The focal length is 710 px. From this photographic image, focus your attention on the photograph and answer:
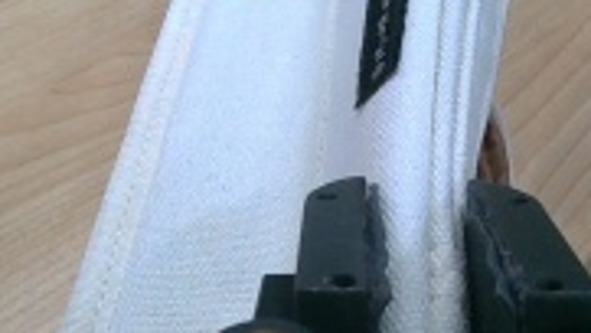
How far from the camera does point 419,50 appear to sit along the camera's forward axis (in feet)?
0.470

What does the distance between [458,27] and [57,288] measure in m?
0.120

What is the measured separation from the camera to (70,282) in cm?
18.9

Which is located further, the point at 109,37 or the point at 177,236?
the point at 109,37

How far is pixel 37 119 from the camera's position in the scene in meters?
0.221

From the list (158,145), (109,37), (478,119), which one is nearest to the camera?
(478,119)

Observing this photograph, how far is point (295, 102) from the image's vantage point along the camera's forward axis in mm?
203

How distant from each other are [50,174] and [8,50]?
51 millimetres

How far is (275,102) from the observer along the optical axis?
205mm

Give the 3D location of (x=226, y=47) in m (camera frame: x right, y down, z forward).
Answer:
(-0.020, -0.035, 0.223)

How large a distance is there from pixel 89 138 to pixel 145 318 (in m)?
0.070

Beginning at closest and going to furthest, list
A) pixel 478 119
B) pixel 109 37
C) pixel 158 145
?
pixel 478 119 < pixel 158 145 < pixel 109 37

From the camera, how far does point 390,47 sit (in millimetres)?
153

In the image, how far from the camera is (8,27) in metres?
0.242

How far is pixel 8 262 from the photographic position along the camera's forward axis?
0.190 metres

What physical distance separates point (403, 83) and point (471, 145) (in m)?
0.020

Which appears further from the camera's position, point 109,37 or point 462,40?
point 109,37

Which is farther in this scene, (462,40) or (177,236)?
(177,236)

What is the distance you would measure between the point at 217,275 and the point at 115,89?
86mm

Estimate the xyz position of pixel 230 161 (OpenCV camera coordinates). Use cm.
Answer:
(-1.7, -0.1, 19.6)

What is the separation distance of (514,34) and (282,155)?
147 mm

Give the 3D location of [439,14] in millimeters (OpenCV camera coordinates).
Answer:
(30, -32, 150)

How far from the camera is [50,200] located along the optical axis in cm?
20.4
